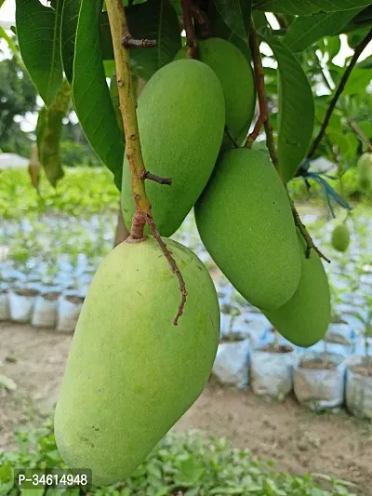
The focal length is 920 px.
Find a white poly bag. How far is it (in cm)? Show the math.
Location: (320, 381)
Edge pixels: (319, 410), (320, 353)
Size in the image = √((320 - 319)² + (410 - 353)²) = 57 px
Physical size ≈ 13.5 cm
Distance = focal length × physical size / size in the image = 920 × 13.5 / 57 = 217.9 cm
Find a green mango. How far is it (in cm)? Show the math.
Location: (134, 357)
Edge pixels: (93, 482), (177, 244)
Size in the image = √((177 - 93)² + (482 - 244)²) = 252 px
Physical size ≈ 14.5 cm
Distance = focal length × physical size / size in the image = 920 × 14.5 / 252 = 52.9 cm
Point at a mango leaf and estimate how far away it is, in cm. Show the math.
Location: (292, 110)
Edge pixels: (275, 37), (292, 177)
Size in the image = √((292 - 275)² + (177 - 37)²) = 141 px
Physical size ≈ 11.3 cm
Distance = focal length × physical size / size in the image = 920 × 11.3 / 141 = 73.7 cm
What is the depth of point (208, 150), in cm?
59.9
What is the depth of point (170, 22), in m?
0.690
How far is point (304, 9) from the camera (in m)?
0.644
